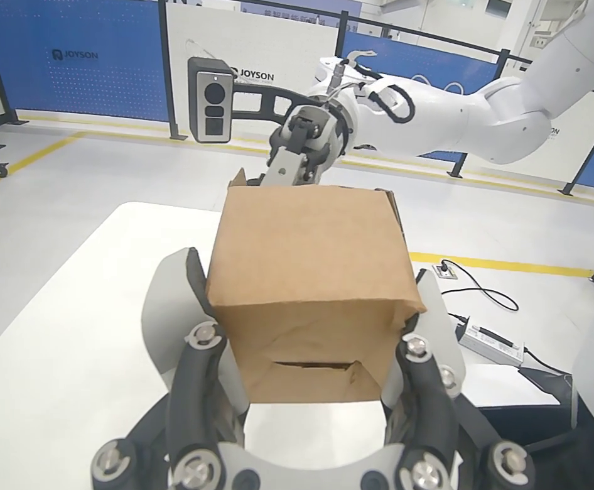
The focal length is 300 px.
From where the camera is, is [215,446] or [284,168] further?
[284,168]

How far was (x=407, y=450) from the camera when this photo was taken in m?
0.059

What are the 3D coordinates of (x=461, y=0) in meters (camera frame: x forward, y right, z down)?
(4.369, 2.400, -3.592)

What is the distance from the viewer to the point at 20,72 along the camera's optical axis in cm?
263.8

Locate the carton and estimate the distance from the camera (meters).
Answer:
(306, 250), 0.112 meters

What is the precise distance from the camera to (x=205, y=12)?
2438 mm

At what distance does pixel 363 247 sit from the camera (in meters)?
0.114

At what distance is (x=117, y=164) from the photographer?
232.3 centimetres

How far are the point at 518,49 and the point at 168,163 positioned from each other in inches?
175.87

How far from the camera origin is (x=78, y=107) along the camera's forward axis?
2.831 metres

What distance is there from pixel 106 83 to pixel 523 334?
3.571 metres

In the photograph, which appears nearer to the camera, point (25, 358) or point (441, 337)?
point (441, 337)

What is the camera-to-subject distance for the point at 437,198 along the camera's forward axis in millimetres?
2594

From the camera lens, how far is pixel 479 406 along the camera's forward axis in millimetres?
615

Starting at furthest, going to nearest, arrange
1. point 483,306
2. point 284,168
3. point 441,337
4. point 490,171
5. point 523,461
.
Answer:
point 490,171
point 483,306
point 284,168
point 441,337
point 523,461

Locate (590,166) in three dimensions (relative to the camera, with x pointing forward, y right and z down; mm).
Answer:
(3075, 3246, -889)

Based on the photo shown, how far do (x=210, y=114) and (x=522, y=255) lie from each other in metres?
2.312

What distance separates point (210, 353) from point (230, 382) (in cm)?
1.4
